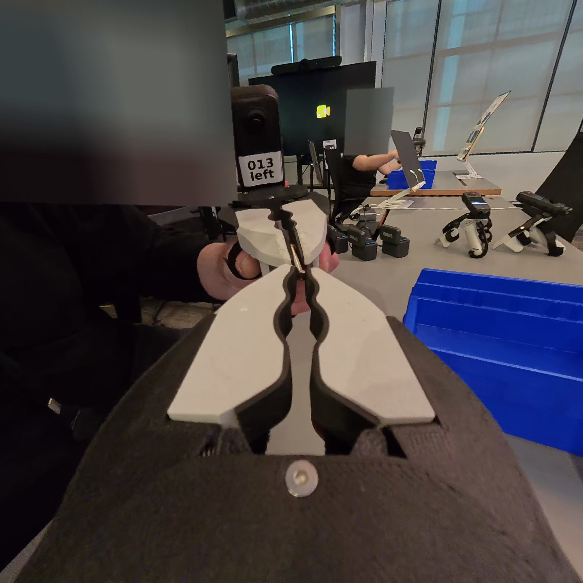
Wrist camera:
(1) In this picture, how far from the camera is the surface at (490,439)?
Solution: roughly 2.3 inches
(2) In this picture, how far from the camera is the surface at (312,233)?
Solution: roughly 6.7 inches
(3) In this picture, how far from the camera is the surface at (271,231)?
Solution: roughly 6.6 inches
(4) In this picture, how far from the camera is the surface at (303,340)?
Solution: roughly 18.4 inches
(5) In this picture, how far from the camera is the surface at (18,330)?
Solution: roughly 9.9 inches
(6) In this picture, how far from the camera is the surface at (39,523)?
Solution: roughly 9.9 inches
